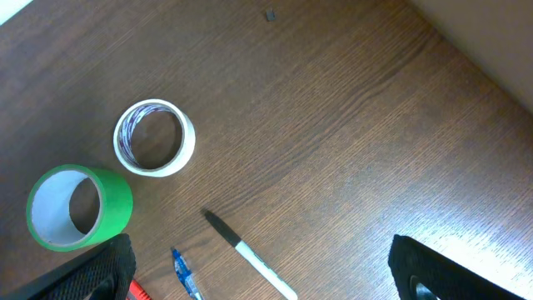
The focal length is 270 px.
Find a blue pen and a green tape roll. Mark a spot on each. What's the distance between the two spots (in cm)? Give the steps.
Blue pen: pixel (184, 273), depth ≈ 30.0 cm
Green tape roll: pixel (54, 232), depth ≈ 29.2 cm
Gap in the image plane ≈ 14.8 cm
Depth gap = 30.0 - 29.2 = 0.8 cm
Distance = √(gap in the image plane² + depth gap²) = √(14.8² + 0.8²) = 14.8 cm
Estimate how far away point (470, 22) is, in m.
0.29
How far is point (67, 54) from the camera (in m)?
0.37
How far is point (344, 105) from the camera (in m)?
0.32
